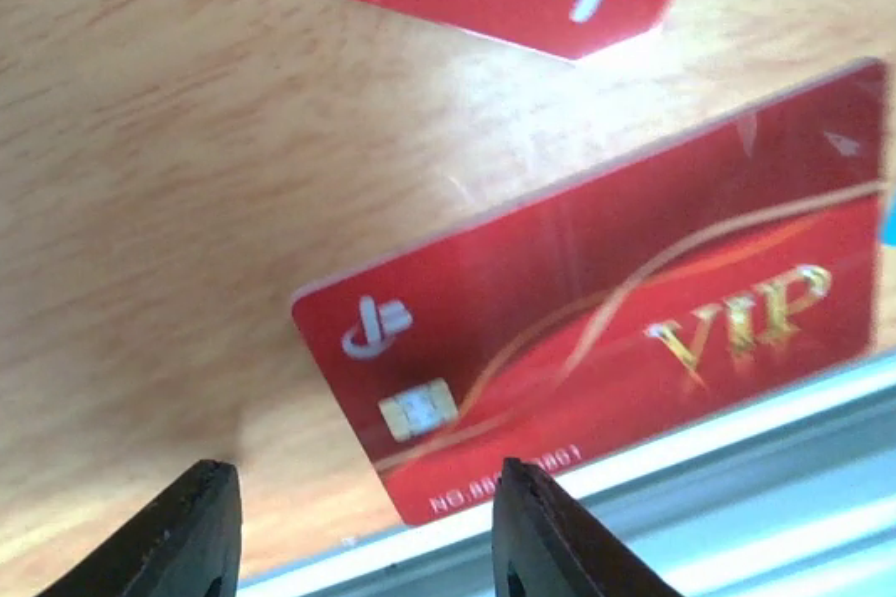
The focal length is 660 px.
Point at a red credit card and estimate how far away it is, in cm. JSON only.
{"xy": [690, 279], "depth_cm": 9.8}
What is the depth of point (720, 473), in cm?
14.4
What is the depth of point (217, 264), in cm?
8.5
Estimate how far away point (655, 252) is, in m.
0.094
